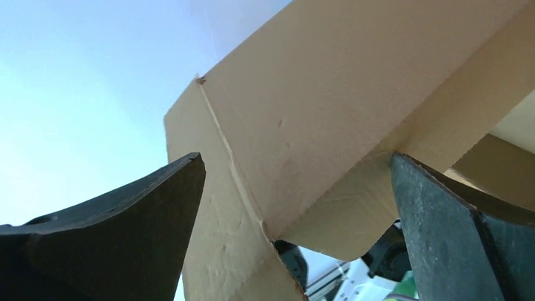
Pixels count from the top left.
> do i go right to grab the cardboard seen at (x=391, y=64)?
Options: Yes | No
Yes
> Along the approach axis only, how far from the fingertips to the cardboard seen at (x=391, y=64)?
Options: 45 mm | 96 mm
45 mm
